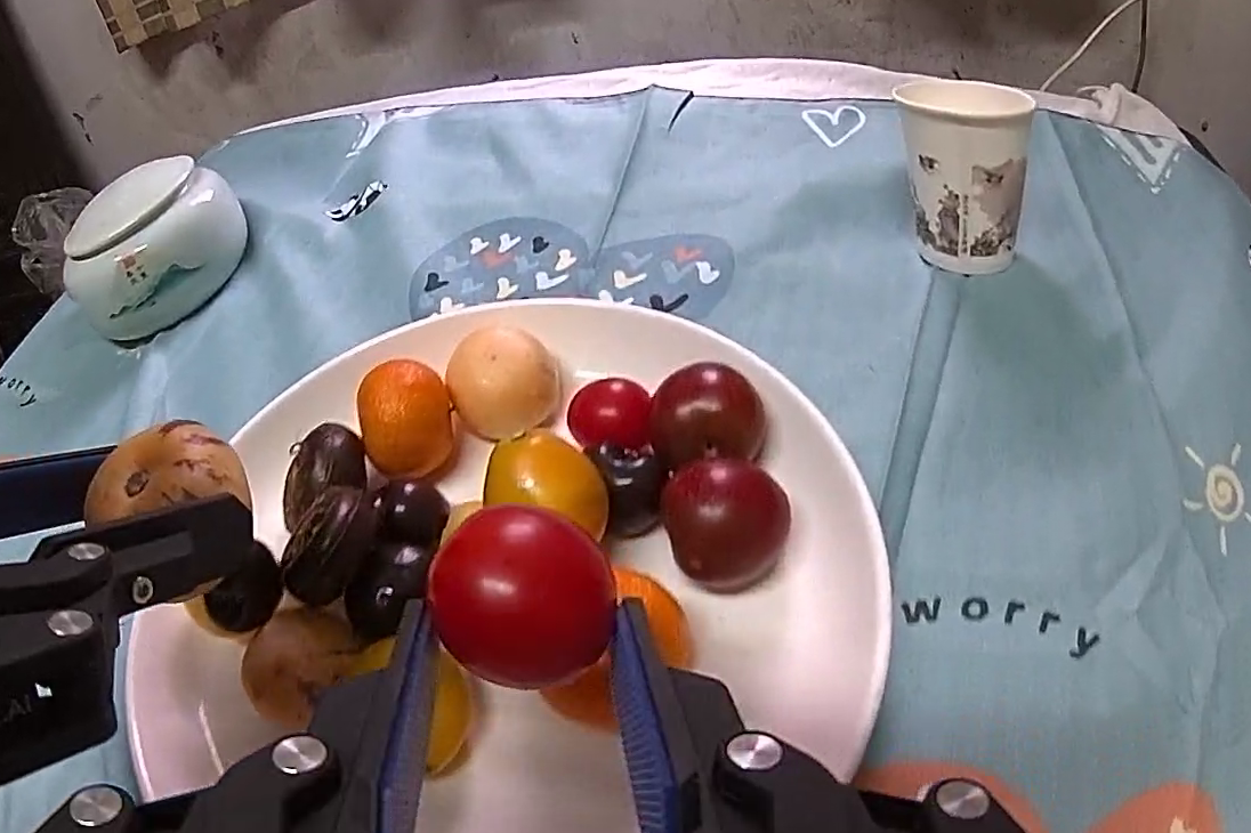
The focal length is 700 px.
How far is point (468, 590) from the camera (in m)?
0.109
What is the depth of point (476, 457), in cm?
27.2
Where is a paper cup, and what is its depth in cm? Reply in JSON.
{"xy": [966, 134], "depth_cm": 23.3}
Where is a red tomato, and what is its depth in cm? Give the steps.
Pixel: (522, 587)
Edge pixels: (429, 578), (614, 615)
Size in the image = √((614 - 429)² + (615 - 578)²) = 189 px
Actual size ≈ 3.1 cm
Distance from the camera = focal length × actual size / size in the image = 700 × 3.1 / 189 = 11.5 cm
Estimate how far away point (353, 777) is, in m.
0.076
